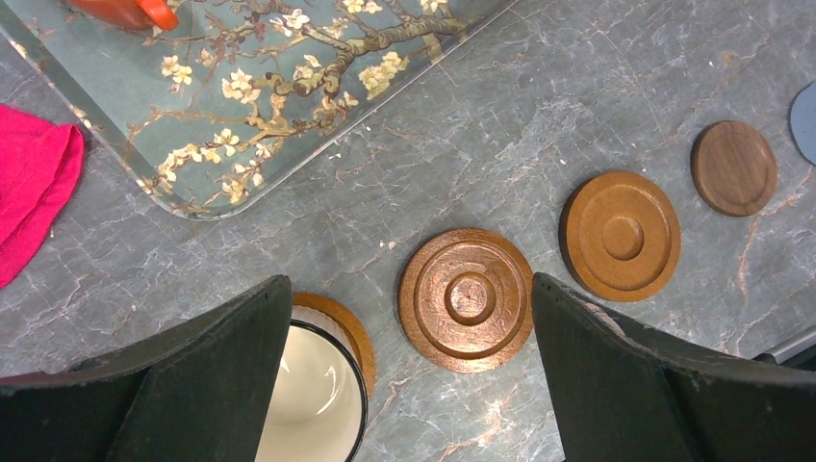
Locate the flowered tray located at <216, 100> first; is the orange coaster located at <619, 218> on its left or right side in the image? Right
to line up with the white cup, should the gripper go left or right? Left
Looking at this image, would you say the dark brown coaster located at <466, 286> sits more than 100 millimetres from the gripper's fingertips in a direct line? Return a boolean. True
Say the robot moves its gripper 300 millimetres forward in the direction it's pointing. Would the fingertips end up past where they'd be level with the flowered tray located at <216, 100>? Return a boolean. True
Which way in the image, up or down, should the robot move the dark brown coaster located at <466, 286> to put it at the flowered tray located at <216, 100>? Up
